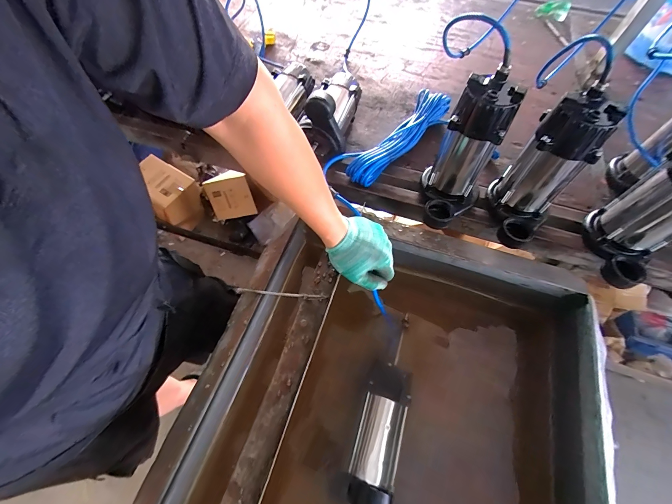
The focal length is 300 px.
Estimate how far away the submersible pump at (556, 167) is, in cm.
52.6
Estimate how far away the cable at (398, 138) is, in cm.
71.2
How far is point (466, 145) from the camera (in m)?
0.490
